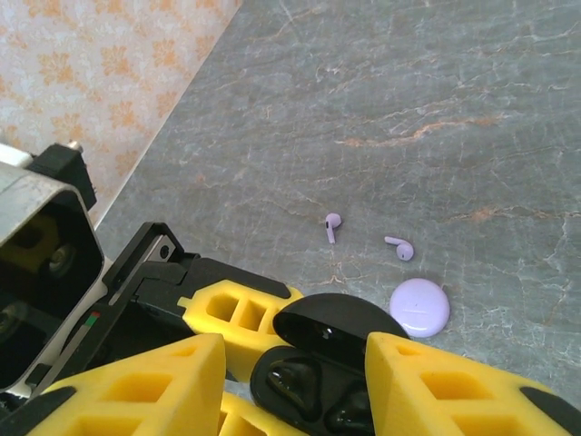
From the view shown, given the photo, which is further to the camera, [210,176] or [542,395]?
[210,176]

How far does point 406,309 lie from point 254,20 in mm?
560

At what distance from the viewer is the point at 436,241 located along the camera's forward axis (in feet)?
1.087

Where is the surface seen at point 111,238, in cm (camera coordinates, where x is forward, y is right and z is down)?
(58.6, -30.4, 3.9)

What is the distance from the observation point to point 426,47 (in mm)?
422

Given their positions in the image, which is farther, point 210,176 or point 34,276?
point 210,176

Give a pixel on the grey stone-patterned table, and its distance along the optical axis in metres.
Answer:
(454, 109), 0.373 metres

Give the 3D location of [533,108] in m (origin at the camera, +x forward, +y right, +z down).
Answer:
(0.334, 0.227, -0.101)

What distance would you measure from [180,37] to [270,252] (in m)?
0.510

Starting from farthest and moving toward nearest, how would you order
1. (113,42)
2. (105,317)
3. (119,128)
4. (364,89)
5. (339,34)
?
(119,128) > (113,42) > (339,34) > (364,89) > (105,317)

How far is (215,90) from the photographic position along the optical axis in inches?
23.65

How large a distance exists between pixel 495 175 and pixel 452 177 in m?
0.037

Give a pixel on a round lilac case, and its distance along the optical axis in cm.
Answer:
[418, 306], 29.7 cm

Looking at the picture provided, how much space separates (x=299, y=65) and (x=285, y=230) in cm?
25.9

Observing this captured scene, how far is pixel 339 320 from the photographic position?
10.3cm

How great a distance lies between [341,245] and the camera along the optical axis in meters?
0.377

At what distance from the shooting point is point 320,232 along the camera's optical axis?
39.6 cm

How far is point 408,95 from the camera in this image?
40.8cm

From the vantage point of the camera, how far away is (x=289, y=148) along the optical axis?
1.530 ft

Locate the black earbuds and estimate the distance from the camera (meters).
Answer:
[289,384], 0.106 meters
